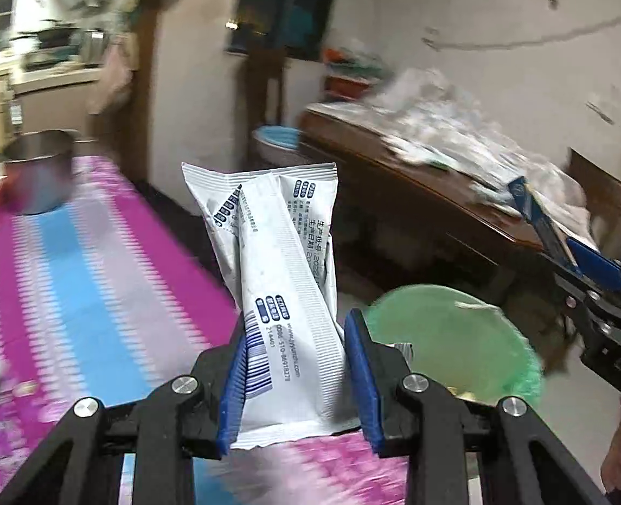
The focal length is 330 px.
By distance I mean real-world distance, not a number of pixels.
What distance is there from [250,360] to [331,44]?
2172 millimetres

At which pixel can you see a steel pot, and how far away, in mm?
(38, 171), 337 mm

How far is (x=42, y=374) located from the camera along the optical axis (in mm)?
201

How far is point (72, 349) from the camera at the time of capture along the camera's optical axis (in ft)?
0.762

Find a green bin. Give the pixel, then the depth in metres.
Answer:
(455,344), 0.437 metres

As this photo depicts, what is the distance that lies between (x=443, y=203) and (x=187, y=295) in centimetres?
56.1

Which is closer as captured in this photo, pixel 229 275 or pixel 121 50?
pixel 229 275

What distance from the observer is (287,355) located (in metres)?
0.103

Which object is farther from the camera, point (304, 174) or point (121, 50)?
point (121, 50)

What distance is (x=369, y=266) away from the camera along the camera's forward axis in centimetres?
136.9

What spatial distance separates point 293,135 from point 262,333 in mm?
1500

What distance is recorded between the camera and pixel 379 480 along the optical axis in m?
0.212

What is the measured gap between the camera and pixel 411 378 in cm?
7.3

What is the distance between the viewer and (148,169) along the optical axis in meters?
1.345

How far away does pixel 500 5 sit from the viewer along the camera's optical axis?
120.8cm

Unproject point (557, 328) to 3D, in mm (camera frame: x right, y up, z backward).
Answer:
(1480, -463, -1548)

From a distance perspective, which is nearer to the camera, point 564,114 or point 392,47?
point 564,114

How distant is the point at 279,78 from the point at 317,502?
176.1 cm

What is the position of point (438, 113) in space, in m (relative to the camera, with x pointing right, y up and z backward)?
(0.587, 0.628, -1.340)
